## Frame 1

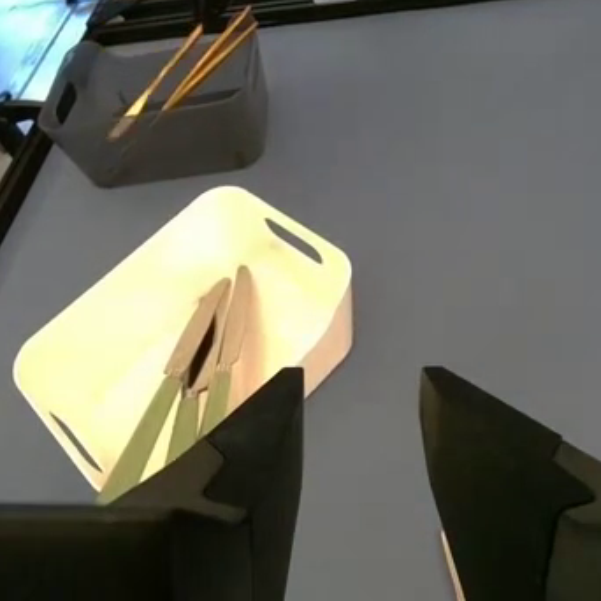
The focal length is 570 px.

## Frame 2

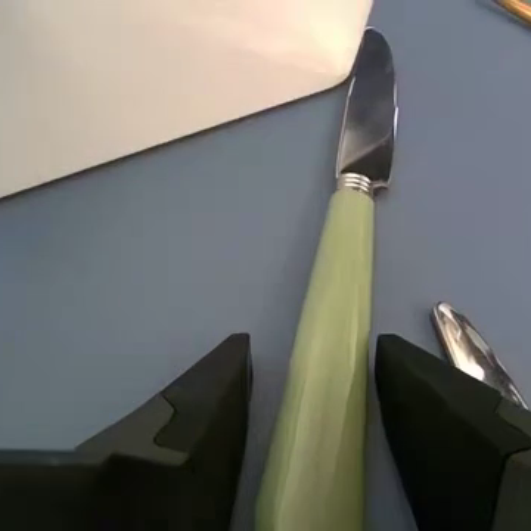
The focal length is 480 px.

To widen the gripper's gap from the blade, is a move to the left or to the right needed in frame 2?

Left.

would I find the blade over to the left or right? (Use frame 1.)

Left.

